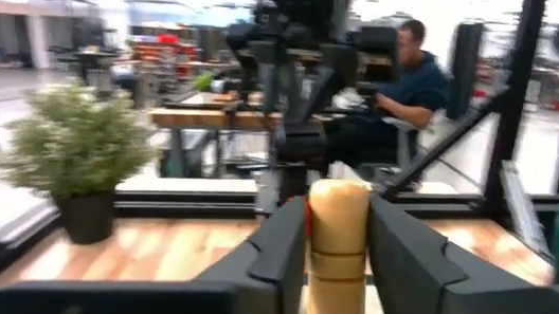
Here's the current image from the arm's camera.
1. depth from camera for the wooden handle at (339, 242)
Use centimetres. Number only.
9.4
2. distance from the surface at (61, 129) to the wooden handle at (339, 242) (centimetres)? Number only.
43.6
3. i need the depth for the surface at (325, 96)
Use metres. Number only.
0.341
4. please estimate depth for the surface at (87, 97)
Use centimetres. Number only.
47.2
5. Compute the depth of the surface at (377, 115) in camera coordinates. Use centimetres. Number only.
201.8
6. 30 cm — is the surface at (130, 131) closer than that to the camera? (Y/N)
N
